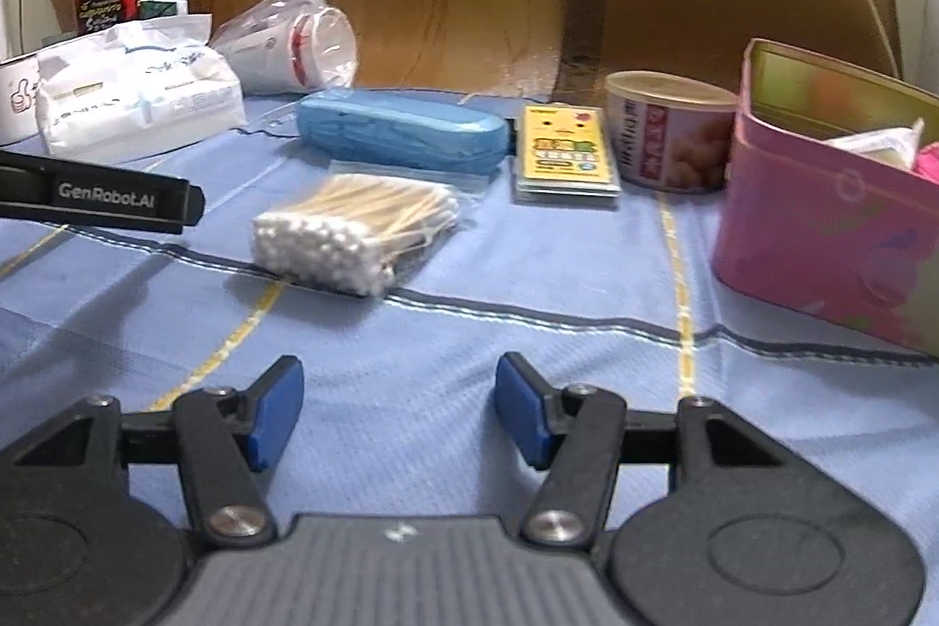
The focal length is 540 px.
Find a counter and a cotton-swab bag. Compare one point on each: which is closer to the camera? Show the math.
Counter: pixel (483, 339), depth ≈ 18.2 cm
Cotton-swab bag: pixel (361, 223), depth ≈ 20.6 cm
Comparison: 18.2 < 20.6
Answer: counter
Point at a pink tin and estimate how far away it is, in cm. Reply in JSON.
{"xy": [845, 223], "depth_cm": 15.1}
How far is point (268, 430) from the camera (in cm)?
10.2
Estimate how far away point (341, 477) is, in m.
0.136
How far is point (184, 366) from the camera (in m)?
0.175
